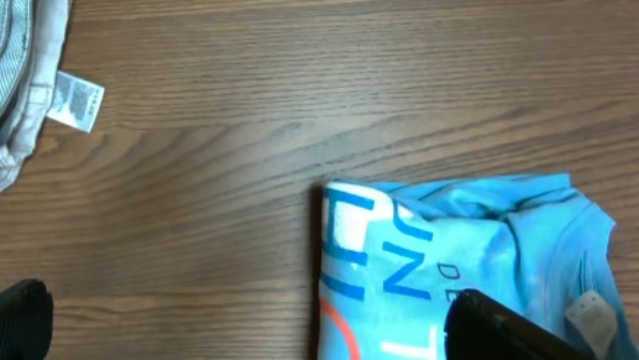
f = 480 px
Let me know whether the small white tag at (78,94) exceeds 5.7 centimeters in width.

no

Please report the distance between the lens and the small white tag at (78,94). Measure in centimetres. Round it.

36 centimeters

